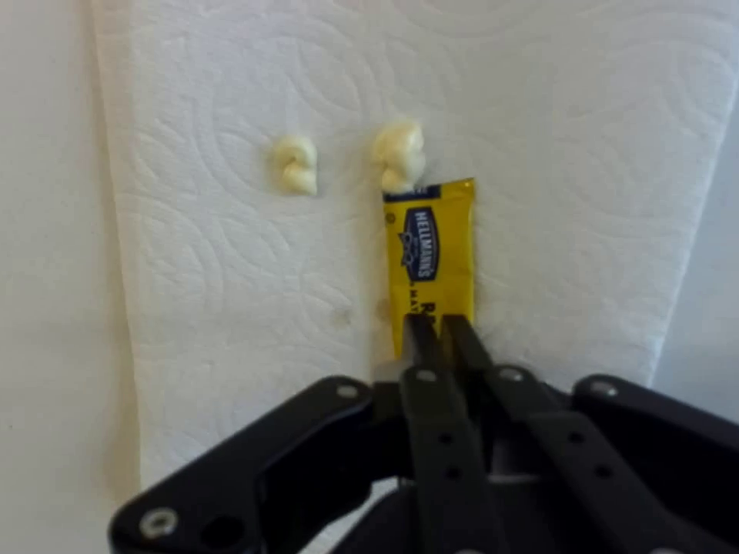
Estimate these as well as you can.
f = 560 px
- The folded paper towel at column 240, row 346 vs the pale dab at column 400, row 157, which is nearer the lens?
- The pale dab.
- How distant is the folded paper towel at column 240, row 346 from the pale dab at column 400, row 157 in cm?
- 9 cm.
